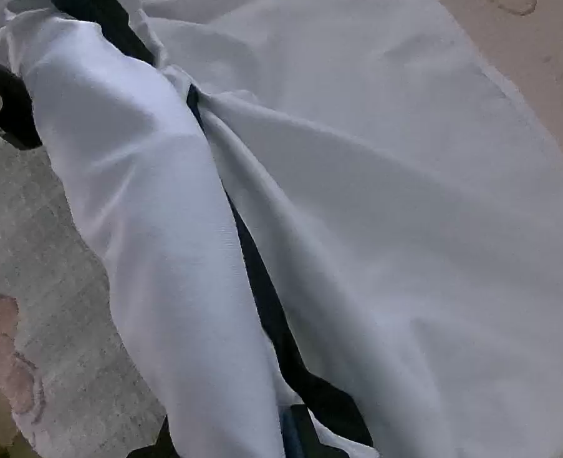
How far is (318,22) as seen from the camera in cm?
19.2

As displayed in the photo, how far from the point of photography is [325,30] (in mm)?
191

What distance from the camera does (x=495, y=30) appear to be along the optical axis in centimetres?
23.4

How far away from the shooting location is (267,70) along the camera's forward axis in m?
0.179

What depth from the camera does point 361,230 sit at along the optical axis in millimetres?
151

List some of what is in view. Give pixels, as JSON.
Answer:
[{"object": "dark blue strip", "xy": [272, 307]}, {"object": "grey-white quilted blanket", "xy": [67, 289]}, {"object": "pale blue-white garment", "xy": [397, 194]}]

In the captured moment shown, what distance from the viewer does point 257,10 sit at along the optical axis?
0.189 meters

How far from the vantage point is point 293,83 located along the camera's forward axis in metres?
0.178

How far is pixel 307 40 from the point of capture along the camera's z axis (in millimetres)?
187
